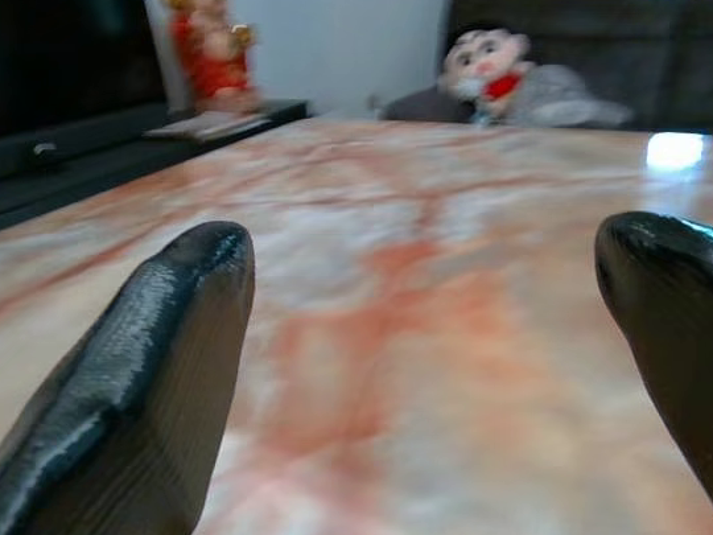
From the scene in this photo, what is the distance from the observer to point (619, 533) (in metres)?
0.172

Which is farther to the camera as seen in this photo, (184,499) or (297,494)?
(297,494)

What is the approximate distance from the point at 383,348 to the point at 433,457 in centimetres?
7.7

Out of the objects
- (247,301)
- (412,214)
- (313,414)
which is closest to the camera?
(247,301)

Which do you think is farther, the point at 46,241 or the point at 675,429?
the point at 46,241

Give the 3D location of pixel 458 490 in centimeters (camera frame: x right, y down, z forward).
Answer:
(3.7, 8.1, 19.4)

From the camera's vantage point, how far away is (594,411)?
0.223 metres

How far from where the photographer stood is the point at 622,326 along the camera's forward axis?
0.094m

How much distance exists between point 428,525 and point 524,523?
0.107ft

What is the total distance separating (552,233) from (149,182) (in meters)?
0.433

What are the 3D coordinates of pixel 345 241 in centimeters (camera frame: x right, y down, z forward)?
(-0.8, -2.0, 40.3)

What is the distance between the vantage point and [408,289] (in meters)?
0.328

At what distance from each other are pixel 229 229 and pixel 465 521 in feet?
0.467

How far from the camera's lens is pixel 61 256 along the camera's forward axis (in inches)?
16.63

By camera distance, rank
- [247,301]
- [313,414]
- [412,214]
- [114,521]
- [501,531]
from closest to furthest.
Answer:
[114,521] < [247,301] < [501,531] < [313,414] < [412,214]

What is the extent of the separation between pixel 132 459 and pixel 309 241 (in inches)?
13.78

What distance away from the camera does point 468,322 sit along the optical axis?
290 mm

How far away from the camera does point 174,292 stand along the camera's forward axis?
0.228 ft

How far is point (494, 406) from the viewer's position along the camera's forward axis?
23.1cm

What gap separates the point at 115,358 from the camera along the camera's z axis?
0.201 feet

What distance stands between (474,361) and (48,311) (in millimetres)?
265

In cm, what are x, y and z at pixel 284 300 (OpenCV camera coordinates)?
(-4.4, 2.0, 32.8)

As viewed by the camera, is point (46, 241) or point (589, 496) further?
point (46, 241)
